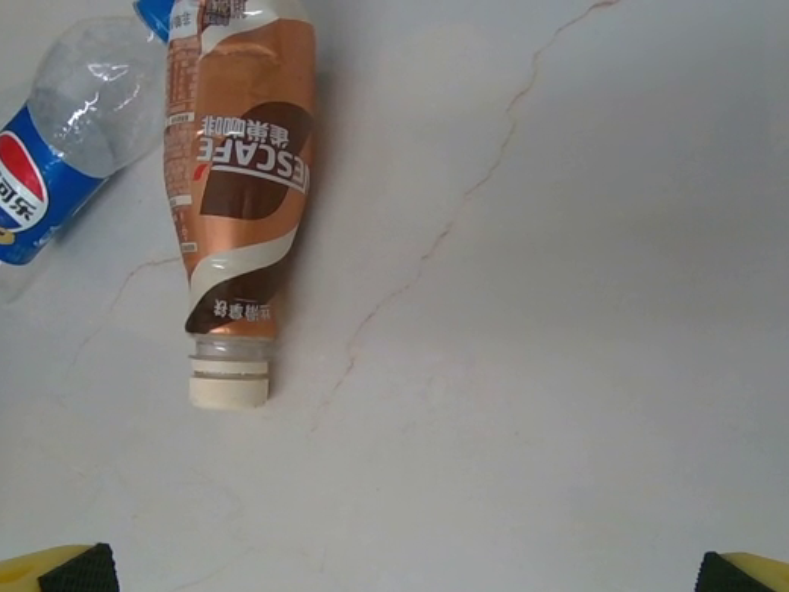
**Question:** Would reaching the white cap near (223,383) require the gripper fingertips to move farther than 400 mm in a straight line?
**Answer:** No

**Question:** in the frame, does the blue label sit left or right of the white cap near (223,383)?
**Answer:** left

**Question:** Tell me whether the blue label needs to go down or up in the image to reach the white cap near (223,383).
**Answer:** down

